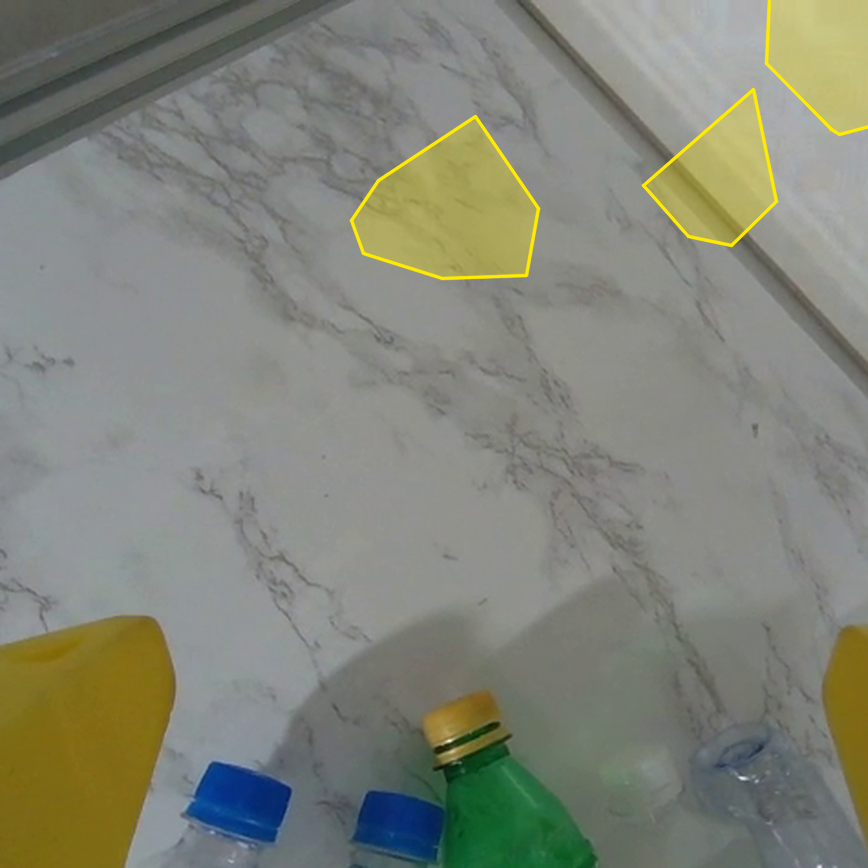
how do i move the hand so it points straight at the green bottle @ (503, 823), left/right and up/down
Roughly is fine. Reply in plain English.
0 cm to the right and 17 cm down should do it.
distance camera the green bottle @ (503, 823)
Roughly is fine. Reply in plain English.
Depth: 25 cm.
